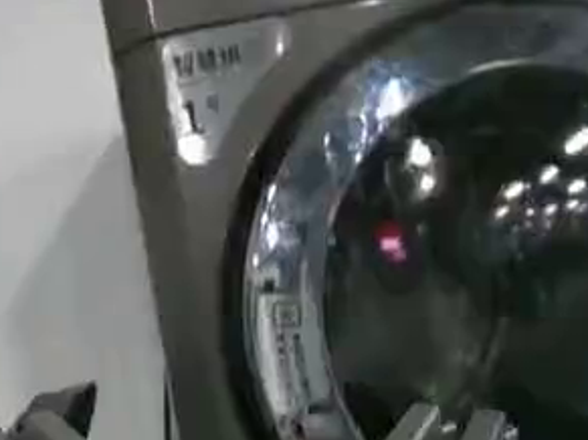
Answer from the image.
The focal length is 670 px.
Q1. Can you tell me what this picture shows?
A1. A blurry close-up shows the front of a grey appliance, likely a front-loading washer or dryer, with a round dark glass door in a shiny rim, beside a pale surface, with parts of a gripper at the bottom edge.

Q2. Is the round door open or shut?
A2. It looks shut.

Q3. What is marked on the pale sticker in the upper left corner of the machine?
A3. Dark blurry characters above what looks like a 1

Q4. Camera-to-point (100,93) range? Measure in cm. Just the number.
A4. 134.5

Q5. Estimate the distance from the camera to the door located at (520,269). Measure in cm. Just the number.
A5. 73.5

